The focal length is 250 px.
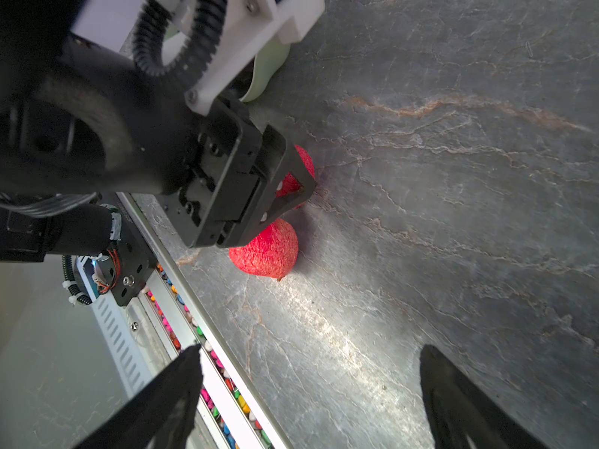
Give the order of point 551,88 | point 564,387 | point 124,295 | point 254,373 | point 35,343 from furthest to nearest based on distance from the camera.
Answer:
1. point 35,343
2. point 124,295
3. point 254,373
4. point 551,88
5. point 564,387

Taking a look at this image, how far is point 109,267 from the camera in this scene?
0.340m

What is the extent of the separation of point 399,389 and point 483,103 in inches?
8.14

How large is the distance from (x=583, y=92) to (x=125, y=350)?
47.8cm

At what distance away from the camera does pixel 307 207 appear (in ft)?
0.769

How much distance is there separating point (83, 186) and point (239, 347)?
0.189 meters

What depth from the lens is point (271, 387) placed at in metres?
0.224

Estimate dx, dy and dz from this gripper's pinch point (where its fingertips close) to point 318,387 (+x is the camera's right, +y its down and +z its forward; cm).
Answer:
(1.3, 7.5, 11.0)

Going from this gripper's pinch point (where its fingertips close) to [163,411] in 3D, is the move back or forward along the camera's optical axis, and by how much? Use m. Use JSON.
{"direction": "back", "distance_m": 0.021}

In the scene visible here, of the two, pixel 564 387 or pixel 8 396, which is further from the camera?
pixel 8 396

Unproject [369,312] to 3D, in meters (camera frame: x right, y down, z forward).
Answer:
(0.055, 0.064, 0.197)

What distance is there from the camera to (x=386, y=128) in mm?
212

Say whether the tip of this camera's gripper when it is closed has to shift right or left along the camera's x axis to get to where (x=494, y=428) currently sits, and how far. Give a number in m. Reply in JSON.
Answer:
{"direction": "right", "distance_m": 0.043}

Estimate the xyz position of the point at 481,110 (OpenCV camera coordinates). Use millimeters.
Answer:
(137, -81, 182)

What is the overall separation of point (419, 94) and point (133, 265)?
35.8 centimetres

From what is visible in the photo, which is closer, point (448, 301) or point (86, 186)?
point (86, 186)

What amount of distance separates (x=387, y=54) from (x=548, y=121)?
5.22 inches

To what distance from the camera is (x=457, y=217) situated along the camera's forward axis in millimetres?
179

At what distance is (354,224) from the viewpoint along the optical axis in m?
0.212

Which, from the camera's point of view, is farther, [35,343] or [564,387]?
[35,343]

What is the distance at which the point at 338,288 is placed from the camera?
211 millimetres

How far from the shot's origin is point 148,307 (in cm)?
30.8

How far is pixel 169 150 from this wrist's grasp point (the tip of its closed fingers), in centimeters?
10.2

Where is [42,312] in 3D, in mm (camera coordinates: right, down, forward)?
(-391, 125, 404)

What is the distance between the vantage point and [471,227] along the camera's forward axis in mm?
174

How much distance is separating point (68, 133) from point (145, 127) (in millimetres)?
24

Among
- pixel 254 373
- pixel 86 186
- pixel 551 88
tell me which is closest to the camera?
pixel 86 186
